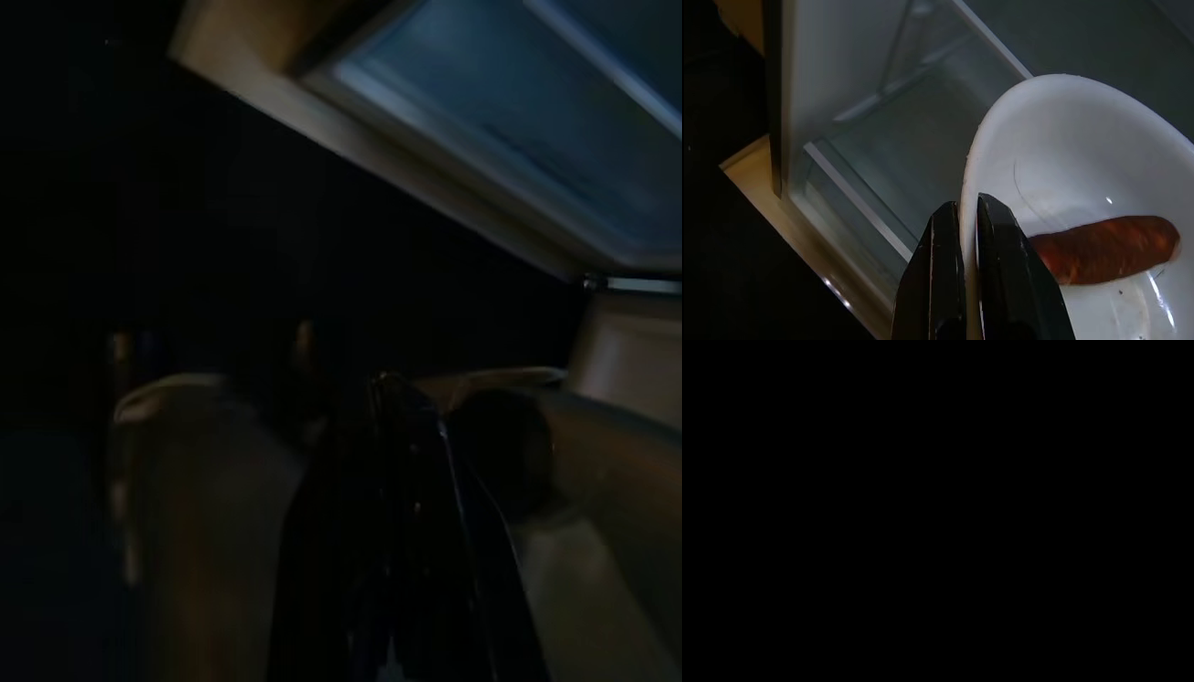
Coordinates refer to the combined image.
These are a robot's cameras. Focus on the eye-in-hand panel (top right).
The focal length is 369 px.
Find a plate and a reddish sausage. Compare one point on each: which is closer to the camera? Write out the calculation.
Plate: at (1098, 169), depth: about 17.0 cm
Reddish sausage: at (1104, 250), depth: about 14.2 cm
Compare the depths: 14.2 < 17.0
Answer: reddish sausage
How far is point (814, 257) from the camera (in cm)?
66.1
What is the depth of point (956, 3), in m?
0.297
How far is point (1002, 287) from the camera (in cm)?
7.1
